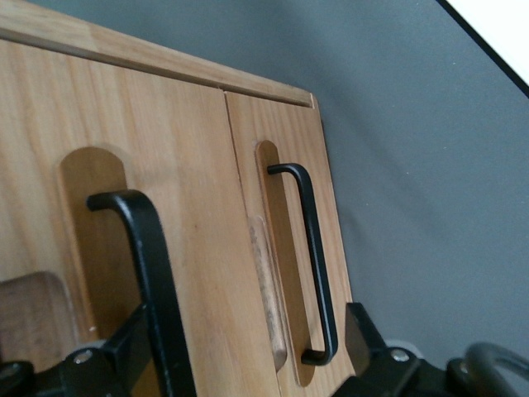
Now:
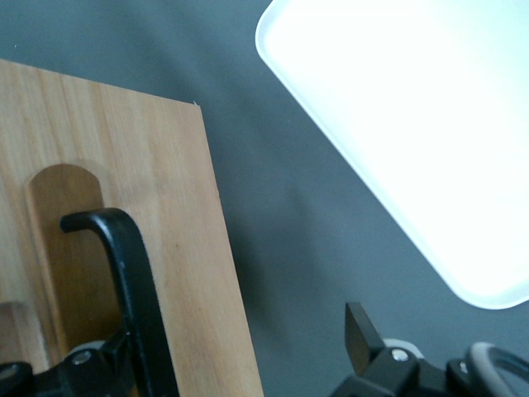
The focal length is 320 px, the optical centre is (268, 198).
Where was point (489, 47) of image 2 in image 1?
out of view
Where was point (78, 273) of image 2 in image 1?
moved
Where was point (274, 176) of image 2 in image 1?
[427, 132]
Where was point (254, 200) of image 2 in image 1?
[394, 162]
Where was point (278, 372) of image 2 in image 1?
hidden
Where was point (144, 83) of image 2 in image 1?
[249, 25]
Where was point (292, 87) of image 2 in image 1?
[467, 14]
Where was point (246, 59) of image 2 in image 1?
out of view
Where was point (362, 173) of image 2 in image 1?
out of view
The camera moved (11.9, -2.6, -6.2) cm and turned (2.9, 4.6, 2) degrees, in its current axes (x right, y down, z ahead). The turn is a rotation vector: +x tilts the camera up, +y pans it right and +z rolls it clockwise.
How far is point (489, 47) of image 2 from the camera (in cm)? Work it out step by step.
Same point in image 1: out of view, so can't triangulate
Depth ≈ 27.0 cm
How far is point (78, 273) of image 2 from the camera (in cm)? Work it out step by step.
Same point in image 1: it moved, so can't triangulate
Depth ≈ 13.5 cm
